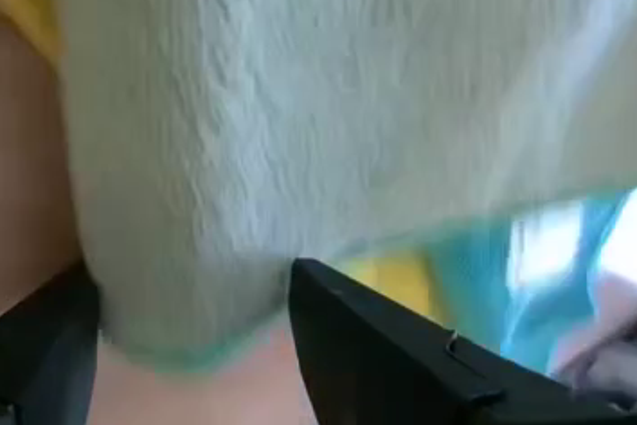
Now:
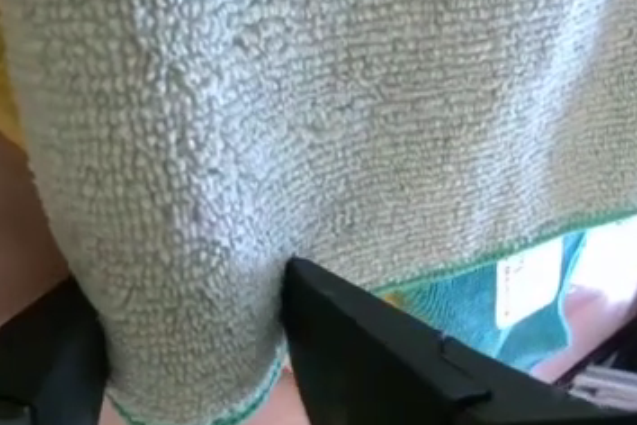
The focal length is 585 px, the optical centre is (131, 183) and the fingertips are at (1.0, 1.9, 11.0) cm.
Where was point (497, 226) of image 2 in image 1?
[516, 183]
